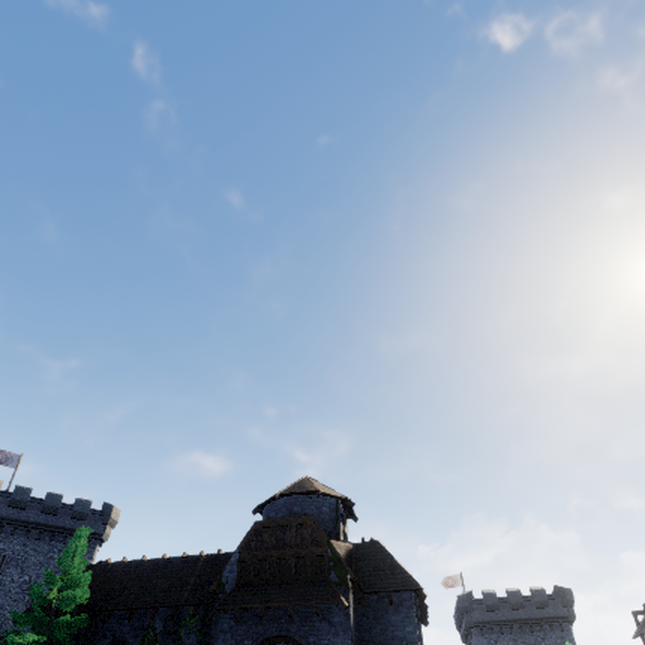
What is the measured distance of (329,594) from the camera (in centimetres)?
1984

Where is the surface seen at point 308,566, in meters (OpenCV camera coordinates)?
(-0.69, 11.92, 21.44)

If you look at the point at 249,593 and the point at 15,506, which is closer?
the point at 249,593

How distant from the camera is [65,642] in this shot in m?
21.6

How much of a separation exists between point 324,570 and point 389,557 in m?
4.95

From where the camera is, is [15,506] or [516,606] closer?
[15,506]

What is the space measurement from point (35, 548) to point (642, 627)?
54.0 m

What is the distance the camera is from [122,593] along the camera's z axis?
82.0 ft

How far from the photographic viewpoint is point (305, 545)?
22.2m

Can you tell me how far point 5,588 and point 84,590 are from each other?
20.6 meters

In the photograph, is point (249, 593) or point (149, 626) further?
point (149, 626)

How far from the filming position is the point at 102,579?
26374 mm

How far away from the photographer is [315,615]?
19.8 m

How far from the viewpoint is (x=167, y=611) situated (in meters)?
23.8

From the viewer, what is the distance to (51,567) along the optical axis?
127ft

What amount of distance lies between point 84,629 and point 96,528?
20490 mm

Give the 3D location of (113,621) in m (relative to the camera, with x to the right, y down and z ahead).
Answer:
(-11.30, 16.46, 23.93)

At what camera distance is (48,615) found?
2434cm

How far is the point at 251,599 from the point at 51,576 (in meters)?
10.9

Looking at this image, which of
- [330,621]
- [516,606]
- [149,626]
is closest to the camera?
[330,621]

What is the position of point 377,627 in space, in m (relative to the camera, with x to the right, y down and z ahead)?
(2.66, 15.19, 21.56)

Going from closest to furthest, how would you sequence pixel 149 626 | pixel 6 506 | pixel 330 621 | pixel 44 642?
pixel 330 621
pixel 44 642
pixel 149 626
pixel 6 506

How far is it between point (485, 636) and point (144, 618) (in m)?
38.7
